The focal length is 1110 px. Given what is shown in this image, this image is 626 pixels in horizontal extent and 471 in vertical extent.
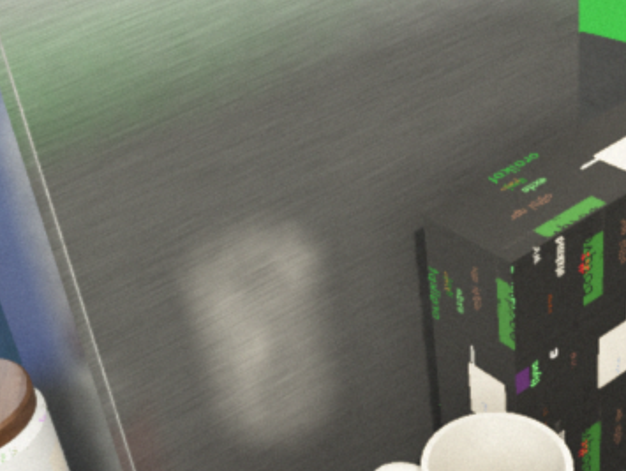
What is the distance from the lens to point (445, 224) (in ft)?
1.836

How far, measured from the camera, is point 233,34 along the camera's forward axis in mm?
486

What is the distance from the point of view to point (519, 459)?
58.0cm

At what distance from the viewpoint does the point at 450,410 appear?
0.638 metres

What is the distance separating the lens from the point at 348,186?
56.3 cm

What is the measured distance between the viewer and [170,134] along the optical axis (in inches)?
19.22

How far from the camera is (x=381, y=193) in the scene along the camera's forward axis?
1.900ft

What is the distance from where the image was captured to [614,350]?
2.017ft

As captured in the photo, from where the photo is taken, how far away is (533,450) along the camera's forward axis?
1.872 feet
